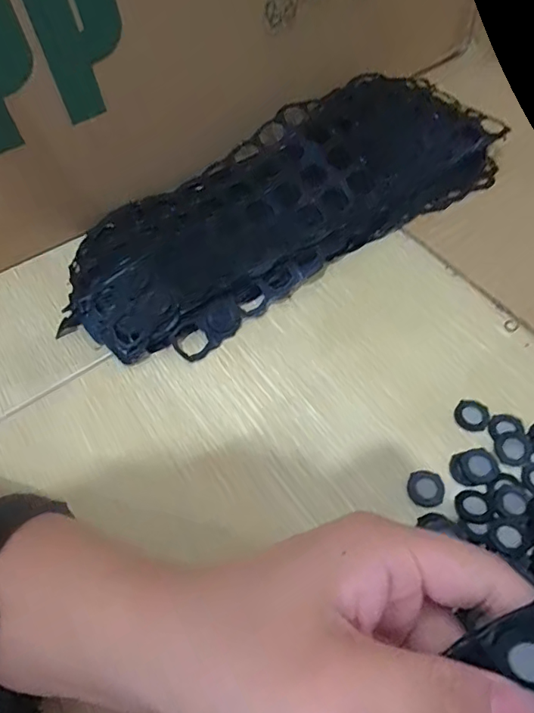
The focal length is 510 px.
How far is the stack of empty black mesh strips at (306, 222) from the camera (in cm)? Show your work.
Edges: (55, 337), (454, 98)
Actual size ≈ 33.0 cm
Apparent size = sqrt((454 - 55)^2 + (337 - 98)^2) = 465 px
Distance = focal length * actual size / apparent size = 510 * 33.0 / 465 = 36.2 cm
